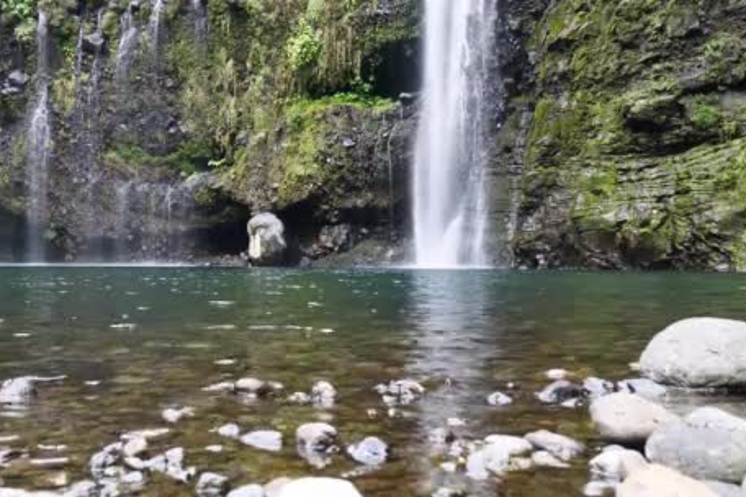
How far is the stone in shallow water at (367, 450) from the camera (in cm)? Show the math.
Opposite edges: (346, 450), (388, 450)
Physical size ≈ 22.5 cm
Apparent size = 388 − 346 = 42 px
Focal length ≈ 790 px
Depth = focal length × physical size ÷ apparent size = 790 × 22.5 ÷ 42 = 423.2 cm
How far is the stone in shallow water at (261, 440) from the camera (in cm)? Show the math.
Opposite edges: (239, 438), (282, 443)
Physical size ≈ 25.0 cm
Apparent size = √((282 − 239)² + (443 − 438)²) = 43 px
Depth = focal length × physical size ÷ apparent size = 790 × 25.0 ÷ 43 = 459.3 cm
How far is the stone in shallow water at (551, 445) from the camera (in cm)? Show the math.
Opposite edges: (529, 432), (578, 454)
Physical size ≈ 29.1 cm
Apparent size = √((578 − 529)² + (454 − 432)²) = 54 px
Depth = focal length × physical size ÷ apparent size = 790 × 29.1 ÷ 54 = 425.7 cm
